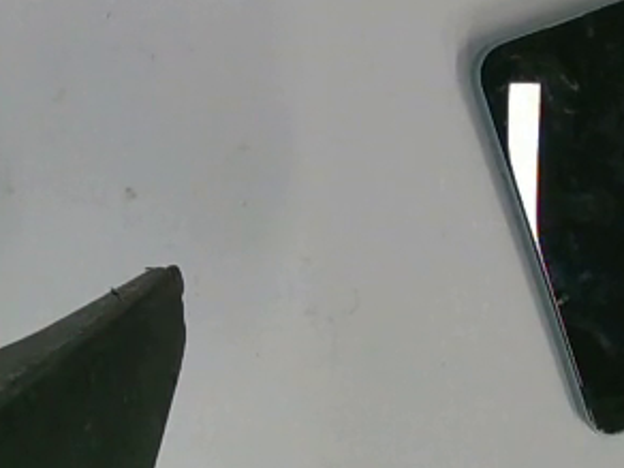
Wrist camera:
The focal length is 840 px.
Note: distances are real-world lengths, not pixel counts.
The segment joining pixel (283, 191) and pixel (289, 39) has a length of 48 mm.
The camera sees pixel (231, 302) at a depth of 272 mm.
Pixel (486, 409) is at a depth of 288 mm.
